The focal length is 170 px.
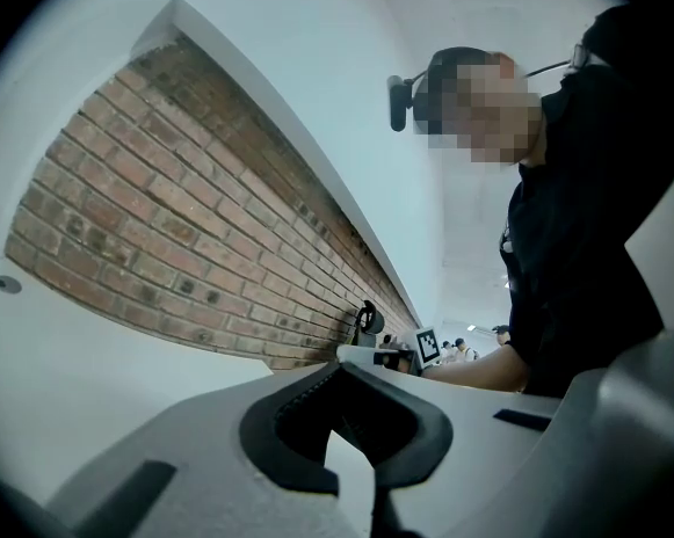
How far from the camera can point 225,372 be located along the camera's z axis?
0.377 m

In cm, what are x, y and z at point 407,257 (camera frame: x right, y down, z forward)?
(55.7, -9.1, 132.1)

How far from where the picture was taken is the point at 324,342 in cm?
88.2

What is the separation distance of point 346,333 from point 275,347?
51.5cm

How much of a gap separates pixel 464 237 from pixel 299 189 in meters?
3.576

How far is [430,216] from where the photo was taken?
1.869 metres

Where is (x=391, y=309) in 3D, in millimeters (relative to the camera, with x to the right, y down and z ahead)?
(548, 400, 1678)

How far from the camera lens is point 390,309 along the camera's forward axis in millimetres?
1644

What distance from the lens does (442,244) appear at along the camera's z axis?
131.79 inches

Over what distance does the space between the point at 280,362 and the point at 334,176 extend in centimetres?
76.3

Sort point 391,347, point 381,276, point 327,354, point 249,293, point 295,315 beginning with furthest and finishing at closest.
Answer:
point 381,276 > point 327,354 > point 295,315 > point 249,293 > point 391,347

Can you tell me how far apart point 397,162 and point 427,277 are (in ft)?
5.933

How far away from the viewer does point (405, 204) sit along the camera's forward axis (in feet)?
3.606

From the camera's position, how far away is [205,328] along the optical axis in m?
0.430

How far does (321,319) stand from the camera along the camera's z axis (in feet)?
2.758

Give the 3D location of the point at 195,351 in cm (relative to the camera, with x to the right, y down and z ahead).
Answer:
(-39.5, 22.5, 37.6)

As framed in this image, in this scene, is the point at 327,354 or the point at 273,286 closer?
the point at 273,286

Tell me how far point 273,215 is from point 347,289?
0.583m

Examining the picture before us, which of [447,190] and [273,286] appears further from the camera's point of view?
[447,190]

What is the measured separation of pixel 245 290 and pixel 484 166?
2.864m

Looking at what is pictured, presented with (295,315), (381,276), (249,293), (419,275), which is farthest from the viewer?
(419,275)

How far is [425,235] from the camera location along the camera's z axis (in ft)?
5.724

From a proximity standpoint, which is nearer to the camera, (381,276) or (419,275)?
(381,276)
